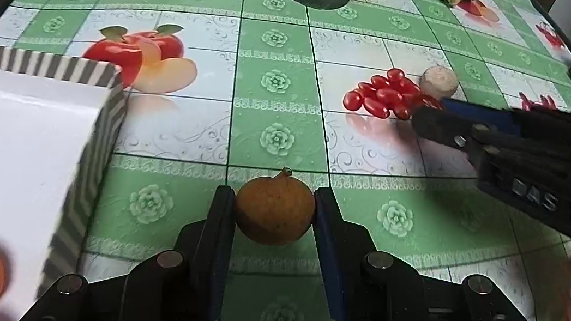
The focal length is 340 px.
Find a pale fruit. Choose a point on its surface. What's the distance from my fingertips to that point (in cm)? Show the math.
Where the fingertips would meet: at (271, 205), depth ≈ 13.1 cm
Pale fruit: at (168, 75), depth ≈ 22.2 cm
Ahead = object depth − fingertip depth = 22.2 − 13.1 = 9.1 cm
Right of the fingertips ≈ -7.1 cm
Down from the fingertips ≈ -6.4 cm
Distance = √(ahead² + right² + down²) = √(9.1² + (-7.1)² + (-6.4)²) = 13.2 cm
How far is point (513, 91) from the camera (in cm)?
28.4
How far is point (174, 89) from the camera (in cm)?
21.5
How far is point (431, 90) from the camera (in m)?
0.241
